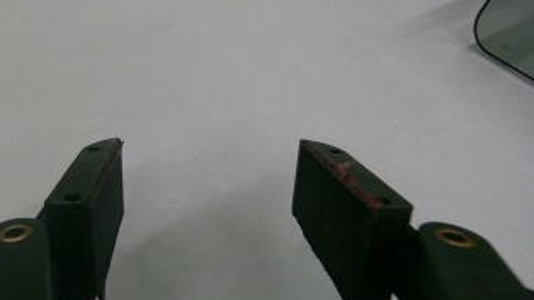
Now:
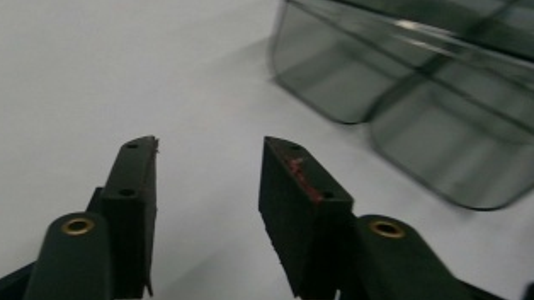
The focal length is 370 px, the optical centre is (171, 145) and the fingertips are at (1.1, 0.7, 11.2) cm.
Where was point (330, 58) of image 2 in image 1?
out of view
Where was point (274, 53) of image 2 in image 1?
[480, 16]
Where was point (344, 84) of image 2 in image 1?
out of view
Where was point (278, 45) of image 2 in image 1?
[488, 5]
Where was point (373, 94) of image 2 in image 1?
out of view
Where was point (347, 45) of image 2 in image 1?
out of view
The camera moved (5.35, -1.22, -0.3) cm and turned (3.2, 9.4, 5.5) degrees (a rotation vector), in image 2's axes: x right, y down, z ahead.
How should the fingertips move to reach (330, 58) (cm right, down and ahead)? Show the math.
Same point in image 1: out of view, so can't triangulate
Depth by eye: about 17.0 cm
Right of the camera = (x - centre x) * depth / focal length = (330 - 171) * 17.0 / 370 = 7.3 cm
Down from the camera = (y - centre y) * depth / focal length = (58 - 145) * 17.0 / 370 = -4.0 cm
Offset = (right, down, depth) - fingertips = (7.3, -4.0, 17.0) - (1.1, 0.7, 11.2) = (6.2, -4.7, 5.8) cm
Is that point where the fingertips would close? no
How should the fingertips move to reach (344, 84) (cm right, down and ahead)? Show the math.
Same point in image 1: out of view, so can't triangulate
Depth by eye: about 17.1 cm
Right of the camera = (x - centre x) * depth / focal length = (344 - 171) * 17.1 / 370 = 8.0 cm
Down from the camera = (y - centre y) * depth / focal length = (84 - 145) * 17.1 / 370 = -2.8 cm
Offset = (right, down, depth) - fingertips = (8.0, -2.8, 17.1) - (1.1, 0.7, 11.2) = (6.9, -3.5, 5.9) cm
Is that point where the fingertips would close? no
